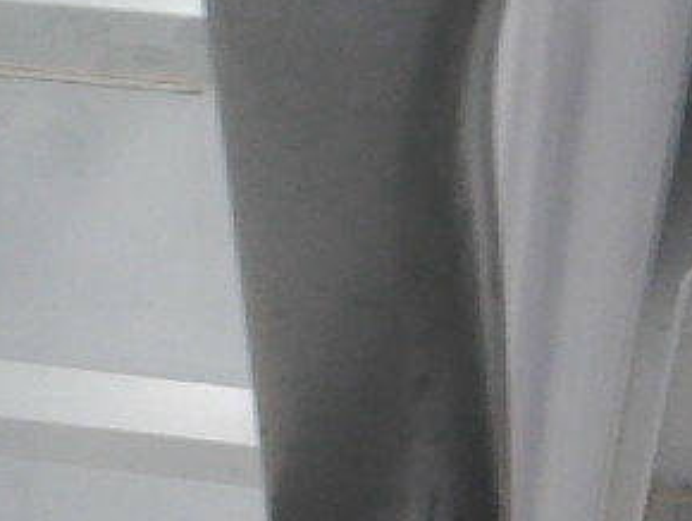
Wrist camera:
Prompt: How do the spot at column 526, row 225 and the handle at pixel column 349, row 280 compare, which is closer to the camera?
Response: The handle at pixel column 349, row 280.

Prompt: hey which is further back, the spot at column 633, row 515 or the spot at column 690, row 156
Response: The spot at column 633, row 515.

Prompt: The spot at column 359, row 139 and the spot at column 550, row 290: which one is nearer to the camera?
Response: The spot at column 359, row 139.

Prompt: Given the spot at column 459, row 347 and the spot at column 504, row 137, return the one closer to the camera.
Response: The spot at column 459, row 347.

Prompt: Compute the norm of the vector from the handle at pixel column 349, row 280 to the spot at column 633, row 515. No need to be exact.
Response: 7 inches.

